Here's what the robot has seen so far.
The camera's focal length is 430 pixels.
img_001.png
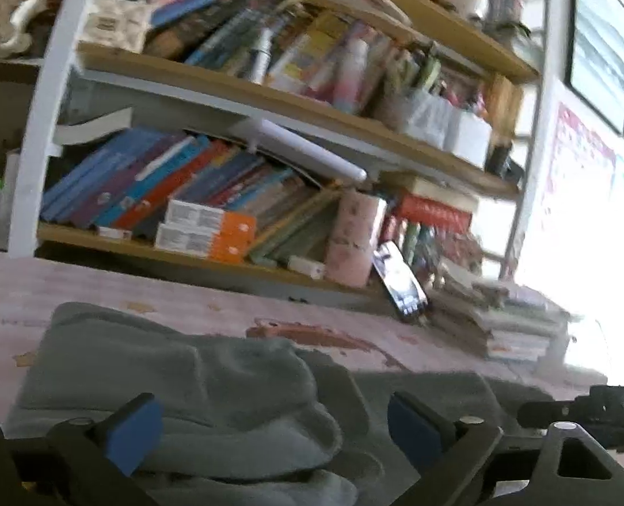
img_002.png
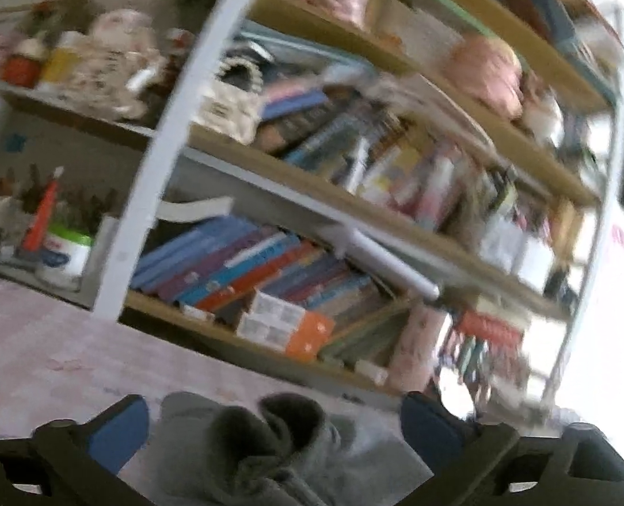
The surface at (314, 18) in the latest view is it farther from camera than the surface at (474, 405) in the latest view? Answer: No
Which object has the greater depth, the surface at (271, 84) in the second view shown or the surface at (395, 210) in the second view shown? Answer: That would be the surface at (395, 210) in the second view shown.
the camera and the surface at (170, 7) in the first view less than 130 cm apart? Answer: Yes
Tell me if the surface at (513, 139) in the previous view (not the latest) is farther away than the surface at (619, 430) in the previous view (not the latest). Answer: Yes
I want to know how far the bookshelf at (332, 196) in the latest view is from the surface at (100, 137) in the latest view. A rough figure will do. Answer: Around 52 cm.
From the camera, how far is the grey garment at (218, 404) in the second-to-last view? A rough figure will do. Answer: Around 20 cm.
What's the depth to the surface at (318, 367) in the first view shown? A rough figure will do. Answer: I'd estimate 26 cm.
